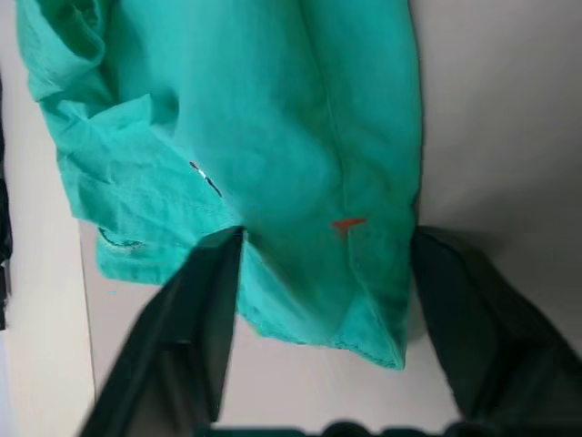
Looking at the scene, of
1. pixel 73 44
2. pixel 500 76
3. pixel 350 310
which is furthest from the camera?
pixel 73 44

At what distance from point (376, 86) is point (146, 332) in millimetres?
75

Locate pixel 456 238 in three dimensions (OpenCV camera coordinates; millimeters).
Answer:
(40, 5, 85)

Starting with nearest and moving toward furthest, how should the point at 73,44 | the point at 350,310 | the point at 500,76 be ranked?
the point at 500,76 < the point at 350,310 < the point at 73,44

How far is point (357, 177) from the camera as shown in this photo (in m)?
0.091

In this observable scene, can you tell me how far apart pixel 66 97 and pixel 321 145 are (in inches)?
6.94

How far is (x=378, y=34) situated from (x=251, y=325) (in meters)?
0.104

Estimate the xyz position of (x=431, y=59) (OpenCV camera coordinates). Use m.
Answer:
(0.034, -0.039, 0.086)

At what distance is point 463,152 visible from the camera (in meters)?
0.085

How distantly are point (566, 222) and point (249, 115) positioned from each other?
73 mm

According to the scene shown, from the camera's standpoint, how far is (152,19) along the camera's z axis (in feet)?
0.518

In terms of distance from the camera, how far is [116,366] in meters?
0.062

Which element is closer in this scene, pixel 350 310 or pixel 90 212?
pixel 350 310

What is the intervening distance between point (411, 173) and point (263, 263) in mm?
48

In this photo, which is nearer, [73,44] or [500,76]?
[500,76]

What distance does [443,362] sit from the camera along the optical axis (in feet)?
0.270

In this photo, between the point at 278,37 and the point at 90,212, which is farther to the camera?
the point at 90,212

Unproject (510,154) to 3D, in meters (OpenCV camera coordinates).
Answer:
(0.049, -0.015, 0.079)

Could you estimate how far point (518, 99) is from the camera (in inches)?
2.99

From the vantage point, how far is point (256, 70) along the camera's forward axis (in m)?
0.080

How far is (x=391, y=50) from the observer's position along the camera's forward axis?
84mm

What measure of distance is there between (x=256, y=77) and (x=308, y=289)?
0.058 m

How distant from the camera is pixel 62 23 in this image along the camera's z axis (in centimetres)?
15.1
